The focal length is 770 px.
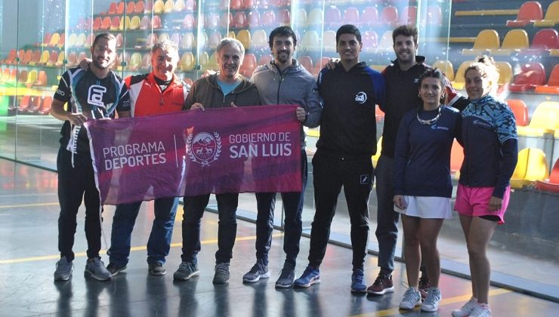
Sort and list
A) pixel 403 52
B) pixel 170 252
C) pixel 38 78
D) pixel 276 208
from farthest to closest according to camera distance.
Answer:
pixel 38 78
pixel 276 208
pixel 170 252
pixel 403 52

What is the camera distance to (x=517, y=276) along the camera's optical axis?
5699 millimetres

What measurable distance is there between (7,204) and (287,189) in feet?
13.7

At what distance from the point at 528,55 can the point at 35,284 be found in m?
5.70

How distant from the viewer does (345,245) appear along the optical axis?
6.57 meters

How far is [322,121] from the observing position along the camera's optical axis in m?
5.00

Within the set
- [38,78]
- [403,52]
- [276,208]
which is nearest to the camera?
[403,52]

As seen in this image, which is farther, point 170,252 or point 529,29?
point 529,29

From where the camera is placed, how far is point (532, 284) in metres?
5.39

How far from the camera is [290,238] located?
5215 mm

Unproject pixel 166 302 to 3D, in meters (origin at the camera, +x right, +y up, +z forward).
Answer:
(-0.68, -0.87, 4.68)

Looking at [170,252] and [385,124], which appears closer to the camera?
[385,124]

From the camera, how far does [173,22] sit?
9.52 m

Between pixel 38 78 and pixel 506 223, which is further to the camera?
pixel 38 78

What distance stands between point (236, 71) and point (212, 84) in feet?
0.65

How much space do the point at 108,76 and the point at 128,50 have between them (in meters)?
5.56

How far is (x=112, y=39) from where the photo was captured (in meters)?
4.93

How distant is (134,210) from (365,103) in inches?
69.4

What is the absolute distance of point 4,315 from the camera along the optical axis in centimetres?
430

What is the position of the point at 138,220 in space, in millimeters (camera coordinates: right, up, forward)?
(-1347, -596, 7375)

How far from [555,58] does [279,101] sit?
4.25 m

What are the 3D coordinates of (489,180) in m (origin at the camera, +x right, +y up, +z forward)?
(1.18, -0.12, 4.31)

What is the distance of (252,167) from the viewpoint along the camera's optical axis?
5.20 m
